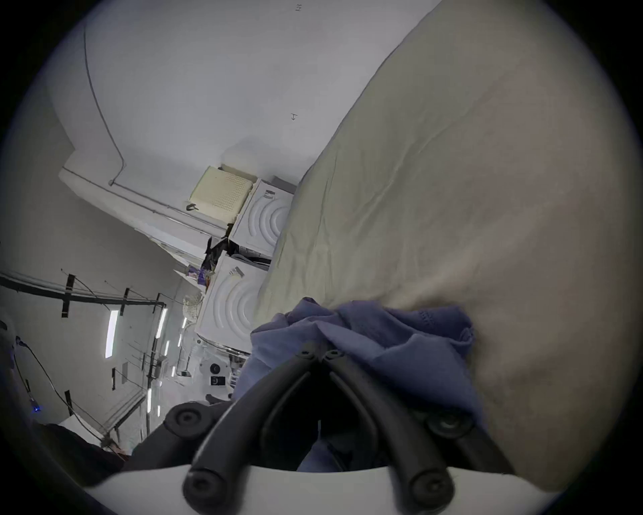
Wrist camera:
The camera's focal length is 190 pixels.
> please estimate depth for the surface at (374, 334)
10.0 centimetres.
> So how far away from us is the surface at (250, 180) in this picture?
159.2 centimetres.
> As seen in the photo, which lies farther from the camera: the surface at (243, 154) or the surface at (430, 156)?
The surface at (243, 154).
> Where along the depth axis is the surface at (291, 370), counting from the camera?
7.3 centimetres.
> How far do you reckon the surface at (291, 95) is from the surface at (250, 180)?
96.4 centimetres.
> What distance separates the surface at (424, 107) from the camera?
13.4 centimetres.
> Let me know the depth of the surface at (291, 95).
78.1 centimetres.
> Between the surface at (291, 370) and the surface at (243, 154), what's the distance?
161.5 centimetres.
